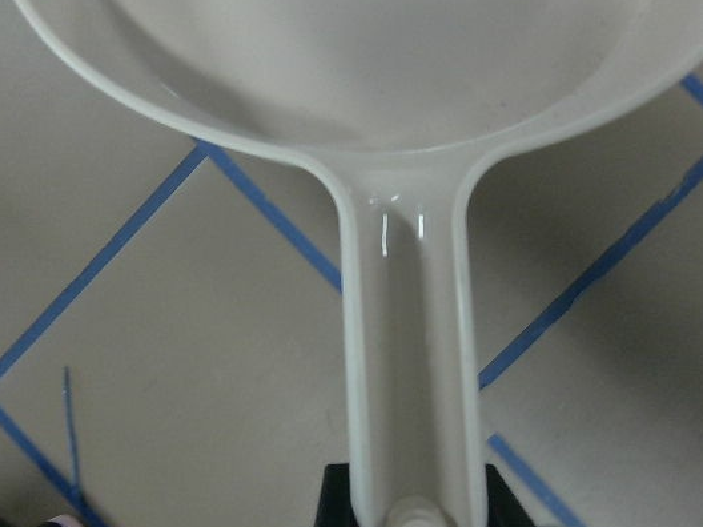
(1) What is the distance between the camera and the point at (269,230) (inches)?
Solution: 15.3 in
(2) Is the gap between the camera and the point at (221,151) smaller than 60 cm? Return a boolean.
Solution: true
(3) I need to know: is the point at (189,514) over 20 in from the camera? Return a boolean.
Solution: false
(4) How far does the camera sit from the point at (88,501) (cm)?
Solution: 39.8 cm
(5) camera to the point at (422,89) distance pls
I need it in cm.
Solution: 22.2 cm
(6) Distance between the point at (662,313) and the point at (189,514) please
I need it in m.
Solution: 0.321 m
